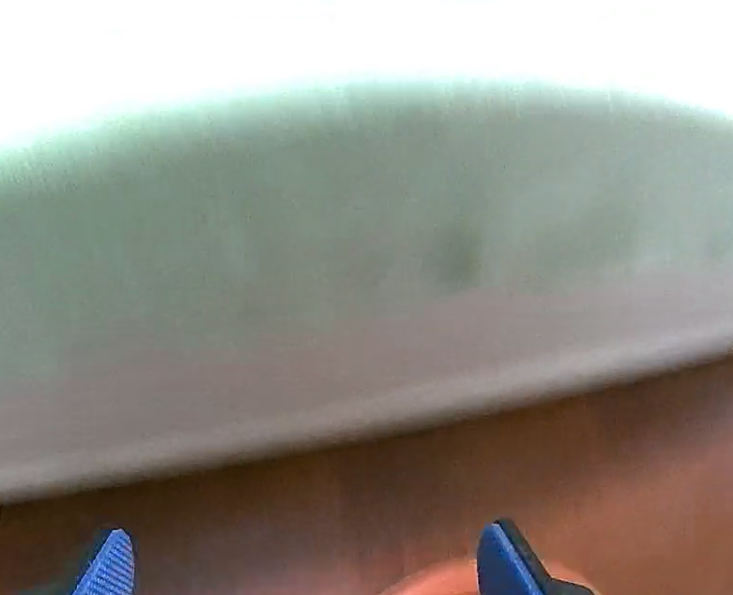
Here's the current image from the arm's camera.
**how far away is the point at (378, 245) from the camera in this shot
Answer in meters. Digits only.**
0.226

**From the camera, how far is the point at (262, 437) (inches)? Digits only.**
19.3

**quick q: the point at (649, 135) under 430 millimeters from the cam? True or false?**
True.

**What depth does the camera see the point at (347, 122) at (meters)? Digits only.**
0.160

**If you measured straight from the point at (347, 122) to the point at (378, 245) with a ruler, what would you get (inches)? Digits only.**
2.9

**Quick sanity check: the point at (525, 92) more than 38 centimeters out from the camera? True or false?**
False.

